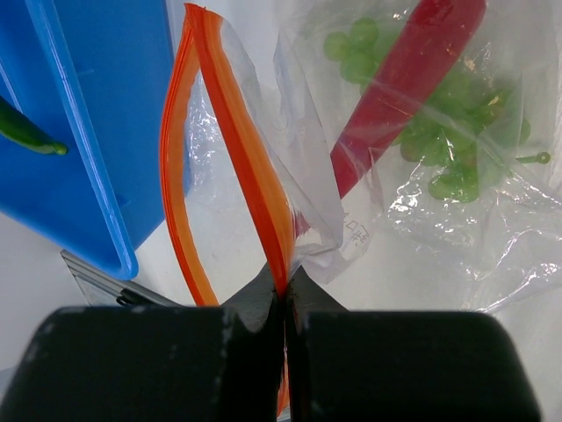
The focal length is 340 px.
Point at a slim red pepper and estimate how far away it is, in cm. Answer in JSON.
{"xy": [440, 28], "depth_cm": 21.6}
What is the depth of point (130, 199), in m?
0.305
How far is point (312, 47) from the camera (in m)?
0.272
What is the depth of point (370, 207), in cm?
30.1
